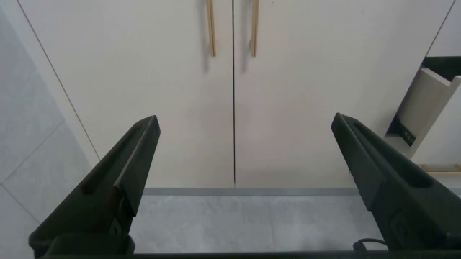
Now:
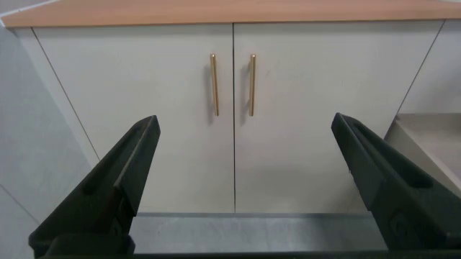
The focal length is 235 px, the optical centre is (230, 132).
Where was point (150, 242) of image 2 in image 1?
[141, 222]
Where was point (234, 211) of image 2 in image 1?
[234, 185]
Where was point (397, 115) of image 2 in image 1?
[423, 63]
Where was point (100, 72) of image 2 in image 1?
[75, 2]
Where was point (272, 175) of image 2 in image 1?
[277, 140]
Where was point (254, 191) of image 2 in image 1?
[256, 161]
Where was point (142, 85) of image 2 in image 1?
[125, 19]
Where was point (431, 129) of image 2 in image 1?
out of view
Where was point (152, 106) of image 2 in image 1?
[138, 49]
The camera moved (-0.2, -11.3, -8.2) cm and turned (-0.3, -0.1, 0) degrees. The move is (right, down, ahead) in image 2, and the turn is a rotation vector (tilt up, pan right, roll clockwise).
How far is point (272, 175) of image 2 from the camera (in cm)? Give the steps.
In image 1: (277, 140)
Lens distortion: small
With the camera's turn undone = (277, 140) rotated by (0.3, 0.1, 0) degrees = (277, 139)
Shift in y = 139 - 175 = -36 px
Pixels from centre = 139 - 132 = 7 px
Depth = (focal length * move down - pixels from centre * move ahead) / shift = (235 * (-11.3) - 7 * (-8.2)) / (-36) = (-2655.5 - (-57.4)) / (-36) = -2598.1 / (-36) = 72.2 cm
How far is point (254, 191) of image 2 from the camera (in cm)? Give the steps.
In image 1: (256, 161)
Lens distortion: small
With the camera's turn undone = (256, 161) rotated by (0.3, 0.1, 0) degrees = (256, 160)
Shift in y = 160 - 191 = -31 px
Pixels from centre = 160 - 132 = 28 px
Depth = (focal length * move down - pixels from centre * move ahead) / shift = (235 * (-11.3) - 28 * (-8.2)) / (-31) = (-2655.5 - (-229.6)) / (-31) = -2425.9 / (-31) = 78.3 cm
